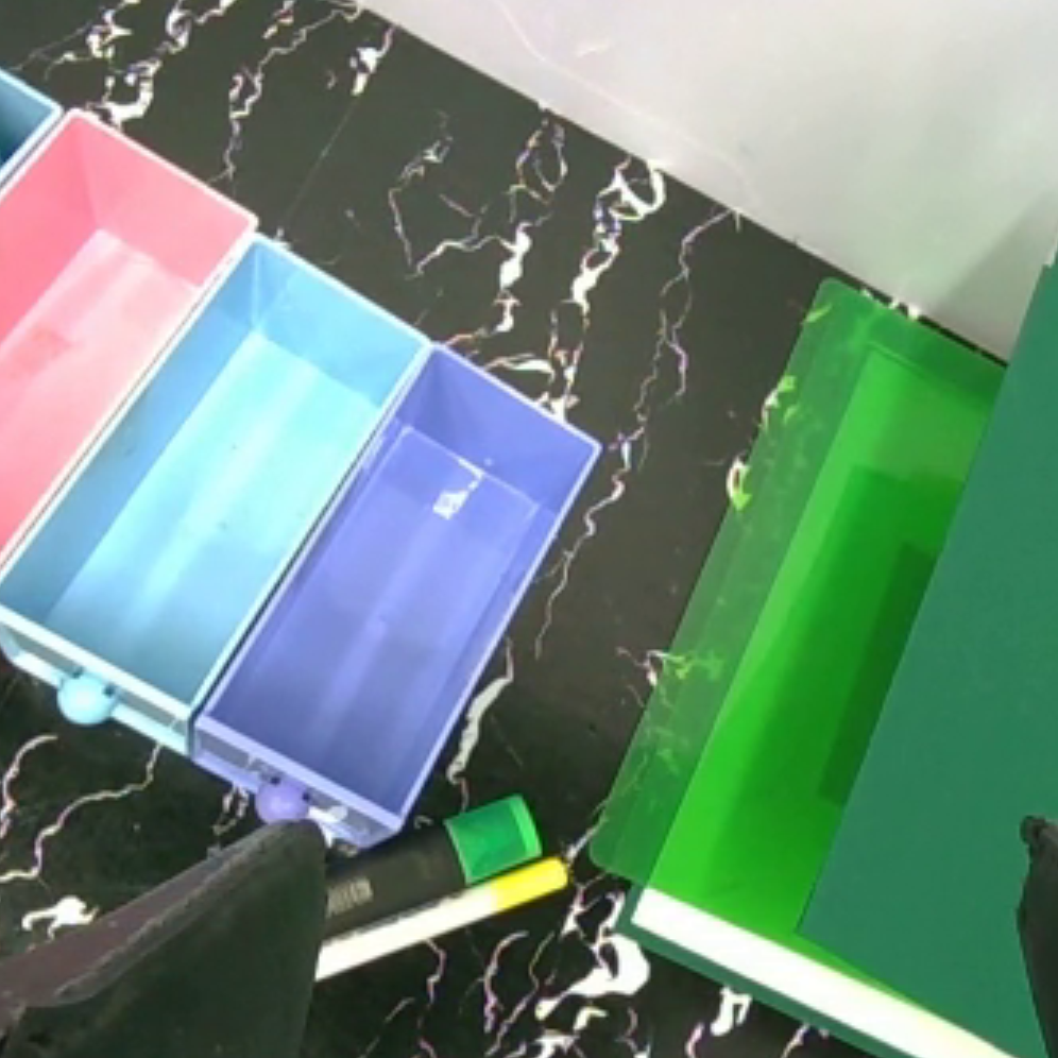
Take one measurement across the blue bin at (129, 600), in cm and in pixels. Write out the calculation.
Real size ≈ 18.1 cm
Opposite edges: (62, 709), (323, 278)
Size in pixels = √((323 - 62)² + (709 - 278)²) = 504 px
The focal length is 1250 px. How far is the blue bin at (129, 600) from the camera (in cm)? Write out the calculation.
Depth = focal length × real size / size in pixels = 1250 × 18.1 / 504 = 44.9 cm
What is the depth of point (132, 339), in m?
0.49
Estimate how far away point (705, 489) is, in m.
0.57
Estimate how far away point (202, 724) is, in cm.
40.0
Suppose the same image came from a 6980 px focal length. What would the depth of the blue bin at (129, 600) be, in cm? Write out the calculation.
Depth = focal length × real size / size in pixels = 6980 × 18.1 / 504 = 250.7 cm
